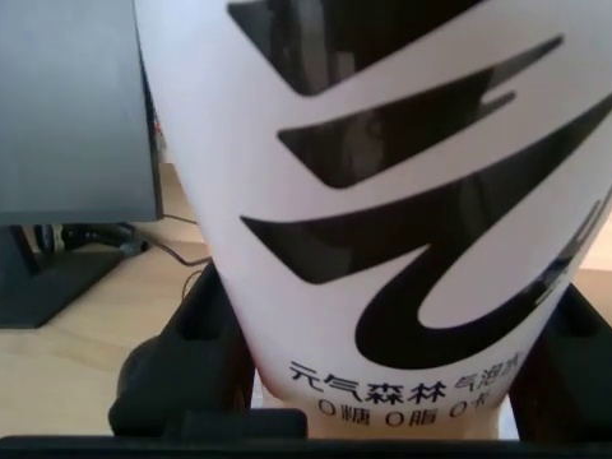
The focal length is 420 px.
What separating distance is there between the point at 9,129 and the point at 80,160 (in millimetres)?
99

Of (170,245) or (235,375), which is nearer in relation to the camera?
(235,375)

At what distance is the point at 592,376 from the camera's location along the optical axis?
0.068m

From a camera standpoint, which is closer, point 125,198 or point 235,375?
point 235,375

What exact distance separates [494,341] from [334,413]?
3.2cm

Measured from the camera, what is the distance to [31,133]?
51.8 cm

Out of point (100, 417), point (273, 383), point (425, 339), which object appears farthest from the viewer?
point (100, 417)

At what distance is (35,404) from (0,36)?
41.0 cm

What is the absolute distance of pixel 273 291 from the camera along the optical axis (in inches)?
2.51

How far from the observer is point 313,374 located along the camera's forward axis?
0.239 feet

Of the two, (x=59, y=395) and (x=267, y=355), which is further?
(x=59, y=395)

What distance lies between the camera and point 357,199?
50 mm

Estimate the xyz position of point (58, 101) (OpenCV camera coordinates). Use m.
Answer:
(-0.283, -0.147, 0.506)

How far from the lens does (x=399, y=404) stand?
72mm

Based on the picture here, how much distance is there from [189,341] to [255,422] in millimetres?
24

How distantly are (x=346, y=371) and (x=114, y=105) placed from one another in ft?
1.651

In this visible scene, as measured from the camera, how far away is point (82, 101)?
499mm

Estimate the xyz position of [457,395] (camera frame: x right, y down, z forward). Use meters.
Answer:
(0.026, 0.029, 0.071)

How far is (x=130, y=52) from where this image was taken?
18.91 inches

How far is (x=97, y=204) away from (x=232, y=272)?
19.55 inches

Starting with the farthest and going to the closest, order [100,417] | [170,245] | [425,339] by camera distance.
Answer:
[170,245]
[100,417]
[425,339]

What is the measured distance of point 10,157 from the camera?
1.733 feet

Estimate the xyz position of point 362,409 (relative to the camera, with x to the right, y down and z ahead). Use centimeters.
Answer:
(1.0, 3.2, 7.4)
